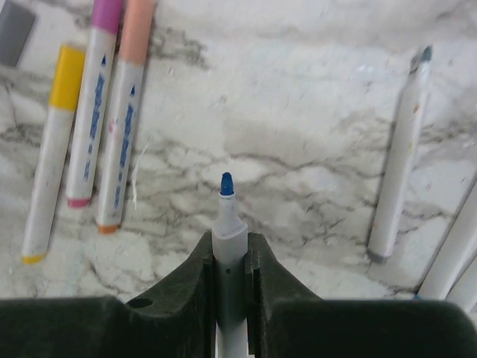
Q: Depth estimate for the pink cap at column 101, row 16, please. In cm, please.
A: 15.1 cm
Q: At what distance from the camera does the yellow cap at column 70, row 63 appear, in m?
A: 0.159 m
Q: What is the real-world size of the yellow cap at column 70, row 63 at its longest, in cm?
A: 3.0 cm
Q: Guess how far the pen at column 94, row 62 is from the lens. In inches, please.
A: 6.2 in
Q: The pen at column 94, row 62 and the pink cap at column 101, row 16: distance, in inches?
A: 0.8 in
